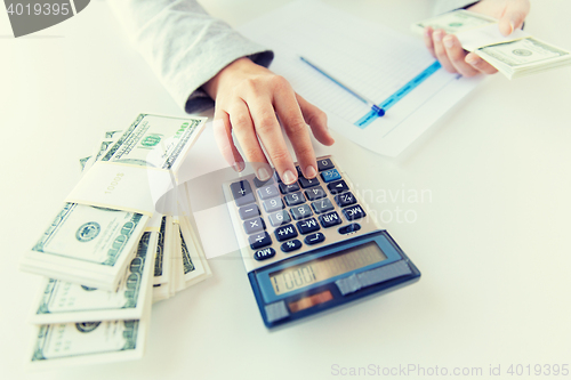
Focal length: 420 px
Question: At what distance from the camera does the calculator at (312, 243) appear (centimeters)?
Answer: 31.9 cm

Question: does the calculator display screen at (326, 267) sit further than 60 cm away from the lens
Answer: No

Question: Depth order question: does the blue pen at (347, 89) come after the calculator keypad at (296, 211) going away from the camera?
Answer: Yes

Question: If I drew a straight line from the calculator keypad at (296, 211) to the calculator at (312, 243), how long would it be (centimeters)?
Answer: 3.4 cm

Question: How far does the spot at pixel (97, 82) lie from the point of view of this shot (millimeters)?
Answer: 480 mm

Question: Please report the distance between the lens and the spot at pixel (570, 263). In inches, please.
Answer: 12.6 in

